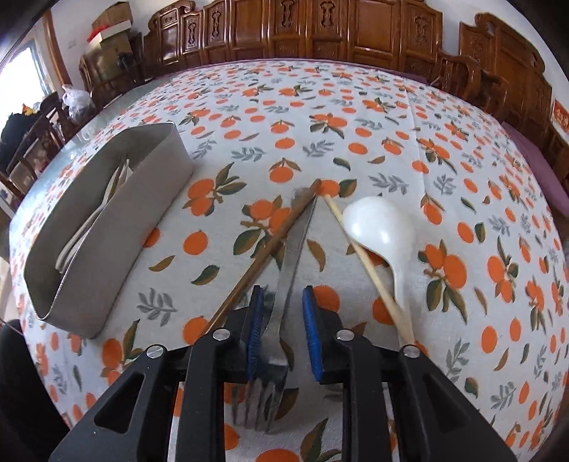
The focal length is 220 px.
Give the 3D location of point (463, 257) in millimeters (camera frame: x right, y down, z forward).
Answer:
(144, 14, 131)

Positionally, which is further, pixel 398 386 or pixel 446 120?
pixel 446 120

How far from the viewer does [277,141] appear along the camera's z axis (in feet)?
0.714

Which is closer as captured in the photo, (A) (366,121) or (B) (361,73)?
(A) (366,121)

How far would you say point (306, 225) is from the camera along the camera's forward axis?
6.20 inches

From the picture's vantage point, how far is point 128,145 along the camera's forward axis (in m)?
0.201

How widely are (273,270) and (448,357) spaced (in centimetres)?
13.5

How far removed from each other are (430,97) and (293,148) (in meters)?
0.375

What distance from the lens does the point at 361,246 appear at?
0.462ft

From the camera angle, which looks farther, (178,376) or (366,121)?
(366,121)

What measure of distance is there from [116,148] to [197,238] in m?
0.180

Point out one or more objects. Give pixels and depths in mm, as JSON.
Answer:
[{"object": "white spoon", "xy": [381, 227], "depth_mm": 132}, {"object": "brown chopstick", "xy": [268, 250], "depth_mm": 150}, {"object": "steel fork", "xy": [295, 249], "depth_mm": 148}, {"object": "orange-print cloth", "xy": [356, 117], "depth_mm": 242}, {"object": "pale chopstick", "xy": [370, 270], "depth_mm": 133}]

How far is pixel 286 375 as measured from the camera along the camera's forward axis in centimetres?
10.6

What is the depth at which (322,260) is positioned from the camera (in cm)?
14.2

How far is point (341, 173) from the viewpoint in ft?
0.606

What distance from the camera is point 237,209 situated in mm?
171

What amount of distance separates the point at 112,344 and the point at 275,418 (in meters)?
0.131

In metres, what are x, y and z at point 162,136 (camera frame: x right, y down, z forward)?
(-0.126, -0.108, 0.184)
